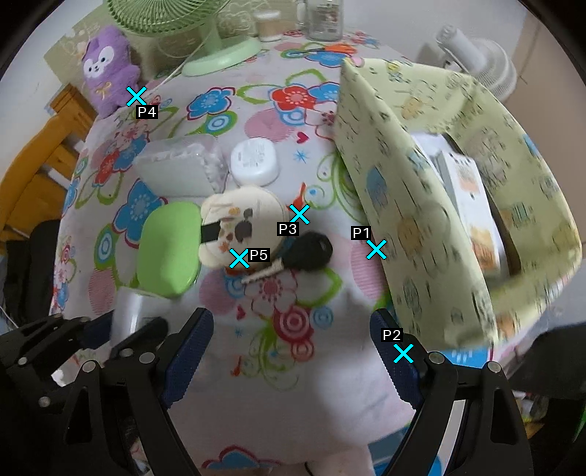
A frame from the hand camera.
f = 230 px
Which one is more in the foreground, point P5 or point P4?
point P5
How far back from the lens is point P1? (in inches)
6.9
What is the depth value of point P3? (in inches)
7.4
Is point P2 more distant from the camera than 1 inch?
Yes.
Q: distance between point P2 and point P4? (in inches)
23.0
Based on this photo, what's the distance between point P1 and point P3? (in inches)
2.8
